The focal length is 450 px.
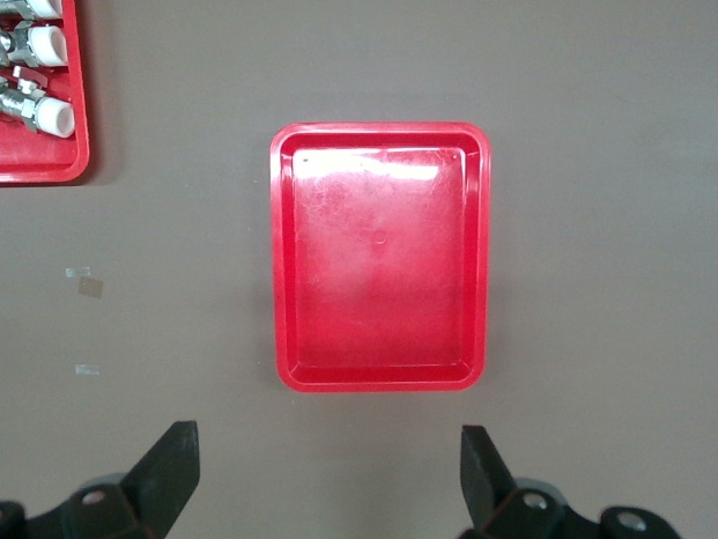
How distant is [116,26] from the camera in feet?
1.776

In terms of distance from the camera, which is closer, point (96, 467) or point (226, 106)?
point (226, 106)

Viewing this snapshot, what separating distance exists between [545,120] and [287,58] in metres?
0.328

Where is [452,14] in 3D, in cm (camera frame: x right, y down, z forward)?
(11.4, -30.9, 53.9)

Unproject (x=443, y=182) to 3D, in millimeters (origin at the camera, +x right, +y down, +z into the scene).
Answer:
(106, -110, 561)

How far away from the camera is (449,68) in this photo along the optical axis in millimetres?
547

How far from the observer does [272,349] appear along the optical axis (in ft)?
1.944

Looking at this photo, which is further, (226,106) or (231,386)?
(231,386)

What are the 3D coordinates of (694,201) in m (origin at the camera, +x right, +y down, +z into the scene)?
(0.432, -0.087, 0.566)

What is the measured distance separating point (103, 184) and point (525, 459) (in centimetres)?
66.7

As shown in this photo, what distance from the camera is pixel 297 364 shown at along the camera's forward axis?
585mm

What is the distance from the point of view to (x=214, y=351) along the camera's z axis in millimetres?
593

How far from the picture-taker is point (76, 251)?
577 mm

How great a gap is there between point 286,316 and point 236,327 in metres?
0.078

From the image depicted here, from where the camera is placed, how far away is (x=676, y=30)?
540 mm

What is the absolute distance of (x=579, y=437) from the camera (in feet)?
1.990

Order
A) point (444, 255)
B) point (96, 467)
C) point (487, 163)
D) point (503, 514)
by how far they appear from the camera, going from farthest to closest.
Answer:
point (96, 467), point (444, 255), point (487, 163), point (503, 514)

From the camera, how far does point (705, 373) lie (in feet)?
1.952

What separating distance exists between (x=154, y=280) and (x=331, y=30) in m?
0.385

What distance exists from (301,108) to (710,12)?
511 mm

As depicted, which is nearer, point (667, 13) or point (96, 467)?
point (667, 13)

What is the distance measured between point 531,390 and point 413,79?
43.3cm

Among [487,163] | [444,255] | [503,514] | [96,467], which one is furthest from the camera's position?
[96,467]
